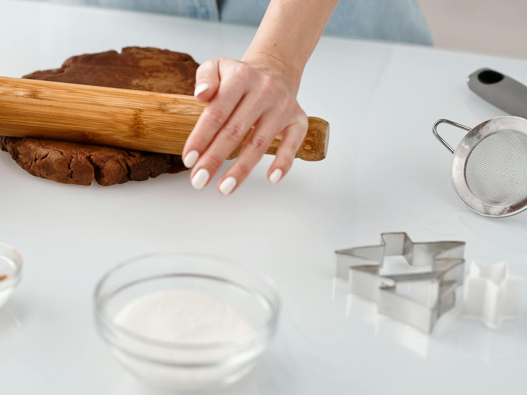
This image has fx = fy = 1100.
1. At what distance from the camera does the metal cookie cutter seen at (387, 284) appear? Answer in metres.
0.783 m
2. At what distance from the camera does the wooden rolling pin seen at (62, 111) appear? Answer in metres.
0.923 m
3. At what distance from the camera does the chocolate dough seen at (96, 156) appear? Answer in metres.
0.916 m
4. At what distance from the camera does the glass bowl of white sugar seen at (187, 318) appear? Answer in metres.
0.711 m
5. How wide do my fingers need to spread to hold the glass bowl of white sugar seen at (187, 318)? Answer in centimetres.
11.8 cm
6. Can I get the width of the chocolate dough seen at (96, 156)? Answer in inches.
6.5 in
